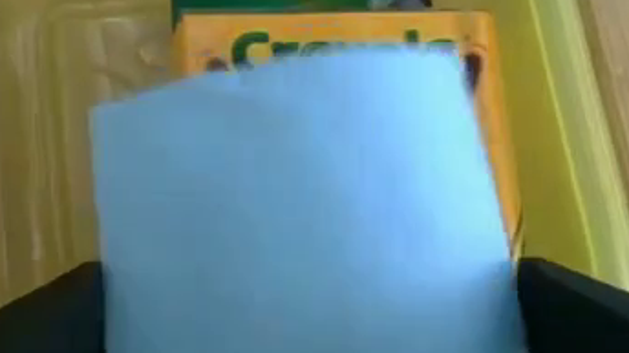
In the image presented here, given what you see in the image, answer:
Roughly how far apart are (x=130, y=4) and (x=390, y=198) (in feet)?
0.324

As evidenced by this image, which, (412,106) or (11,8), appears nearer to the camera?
(412,106)

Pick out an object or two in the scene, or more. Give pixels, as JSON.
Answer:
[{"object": "crayon box", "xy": [328, 35]}]

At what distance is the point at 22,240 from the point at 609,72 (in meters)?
0.169

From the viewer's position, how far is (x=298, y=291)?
0.096m

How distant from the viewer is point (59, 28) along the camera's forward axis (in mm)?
154

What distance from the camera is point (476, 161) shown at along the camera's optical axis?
0.370ft

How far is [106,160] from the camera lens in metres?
0.104

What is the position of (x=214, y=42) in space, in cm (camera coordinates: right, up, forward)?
(-2.2, 2.9, 12.7)

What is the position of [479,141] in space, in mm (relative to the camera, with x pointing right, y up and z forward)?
(31, 7, 117)

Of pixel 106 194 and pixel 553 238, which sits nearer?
pixel 106 194

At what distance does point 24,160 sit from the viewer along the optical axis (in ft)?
0.479

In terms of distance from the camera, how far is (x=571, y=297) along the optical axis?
3.68 inches

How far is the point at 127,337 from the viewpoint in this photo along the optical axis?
96 mm

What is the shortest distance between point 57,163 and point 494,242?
0.348 ft

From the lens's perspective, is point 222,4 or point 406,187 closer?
point 406,187

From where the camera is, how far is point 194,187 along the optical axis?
9.8 centimetres

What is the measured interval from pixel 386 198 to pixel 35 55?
0.347 ft
